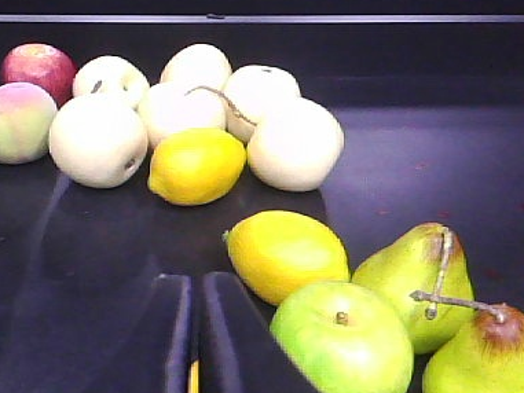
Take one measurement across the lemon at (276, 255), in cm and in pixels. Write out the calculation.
True size: about 7.3 cm
Edge pixels: (235, 270), (335, 234)
Size in the image = sqrt((335 - 235)^2 + (270 - 234)^2) = 106 px
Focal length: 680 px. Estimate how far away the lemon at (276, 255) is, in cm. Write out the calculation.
Depth = focal length * true size / size in the image = 680 * 7.3 / 106 = 46.8 cm
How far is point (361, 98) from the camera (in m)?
0.781
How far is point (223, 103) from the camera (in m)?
0.642
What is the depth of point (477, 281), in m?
0.510
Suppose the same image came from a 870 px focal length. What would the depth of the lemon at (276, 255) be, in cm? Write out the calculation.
Depth = focal length * true size / size in the image = 870 * 7.3 / 106 = 59.9 cm
